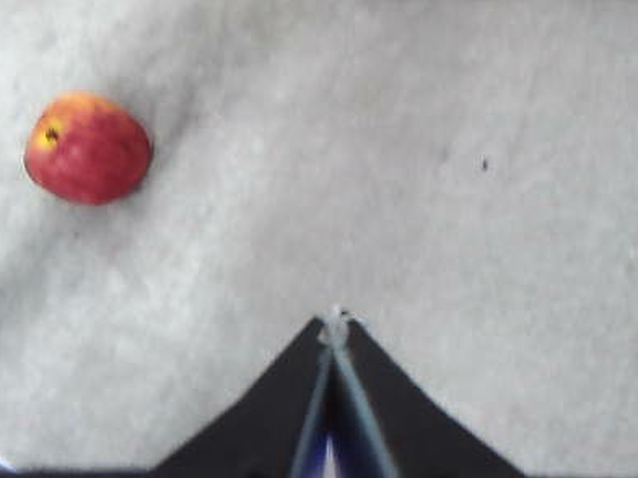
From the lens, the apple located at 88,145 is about 464 mm away.
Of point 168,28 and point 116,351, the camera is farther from point 168,28.
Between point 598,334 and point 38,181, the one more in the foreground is point 598,334.
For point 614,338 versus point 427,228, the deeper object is point 427,228.
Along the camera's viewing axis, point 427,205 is 390 mm out.
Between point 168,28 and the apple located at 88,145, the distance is 137 mm.
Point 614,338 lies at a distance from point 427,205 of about 116 mm.
